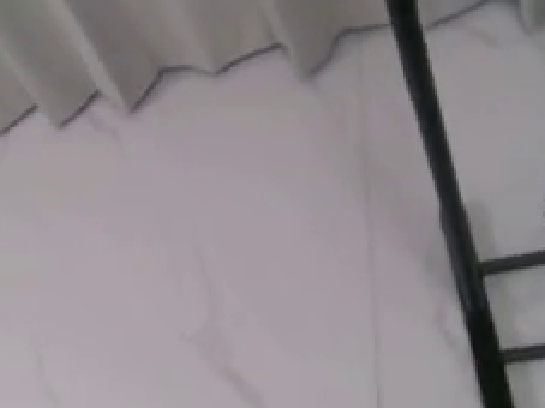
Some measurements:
the spot at [349, 70] distance from viewpoint:
1.56 metres
camera range to the spot at [116, 286]:
1.39 metres
dist the spot at [272, 97] to the spot at [116, 286]:
0.50 metres
